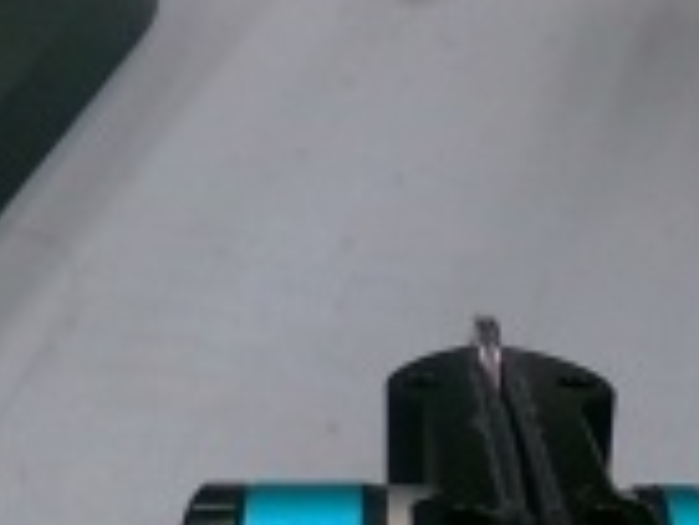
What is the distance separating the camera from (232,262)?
0.314 metres

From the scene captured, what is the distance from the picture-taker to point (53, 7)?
42.3 centimetres

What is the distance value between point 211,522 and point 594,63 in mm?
325

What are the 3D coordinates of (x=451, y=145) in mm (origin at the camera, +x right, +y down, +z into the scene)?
(32, -36, 352)

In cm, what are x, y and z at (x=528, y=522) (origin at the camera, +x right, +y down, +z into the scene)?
(1.4, 2.0, 8.2)

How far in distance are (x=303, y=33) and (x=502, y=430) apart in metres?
0.324

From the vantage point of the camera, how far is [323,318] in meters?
0.296

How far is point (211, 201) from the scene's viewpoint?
33.5 centimetres

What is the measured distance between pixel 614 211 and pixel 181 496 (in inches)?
6.03

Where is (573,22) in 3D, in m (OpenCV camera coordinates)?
(0.080, -0.085, 0.405)

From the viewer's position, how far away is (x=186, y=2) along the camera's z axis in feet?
1.388

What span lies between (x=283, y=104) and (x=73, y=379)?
130 millimetres

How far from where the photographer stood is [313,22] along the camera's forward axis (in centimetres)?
41.0

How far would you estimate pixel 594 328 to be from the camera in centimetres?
28.9

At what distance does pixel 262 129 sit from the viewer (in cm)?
36.1

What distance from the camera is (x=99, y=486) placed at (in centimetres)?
25.6

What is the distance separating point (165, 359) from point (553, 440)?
204 millimetres

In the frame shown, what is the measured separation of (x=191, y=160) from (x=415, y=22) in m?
0.108
